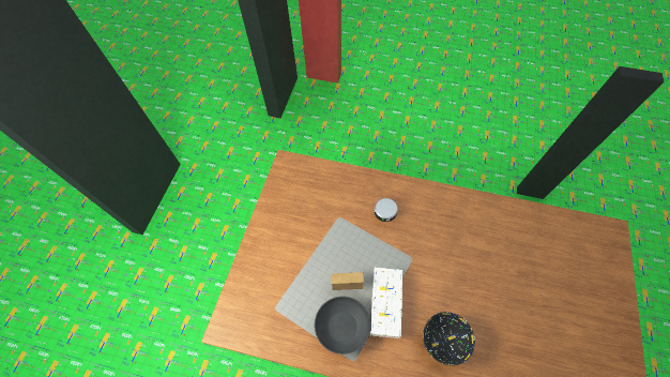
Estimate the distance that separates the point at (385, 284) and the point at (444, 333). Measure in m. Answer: 0.24
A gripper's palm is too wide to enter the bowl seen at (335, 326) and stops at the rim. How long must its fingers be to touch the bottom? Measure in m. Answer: 0.04
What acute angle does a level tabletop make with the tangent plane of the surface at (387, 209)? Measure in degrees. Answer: 0
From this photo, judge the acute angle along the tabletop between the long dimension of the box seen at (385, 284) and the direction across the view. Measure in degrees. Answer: 84
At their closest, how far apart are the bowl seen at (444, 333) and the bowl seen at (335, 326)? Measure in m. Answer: 0.16
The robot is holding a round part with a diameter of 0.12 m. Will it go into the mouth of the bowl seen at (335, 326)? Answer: yes
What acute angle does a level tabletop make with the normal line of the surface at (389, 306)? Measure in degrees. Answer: 90
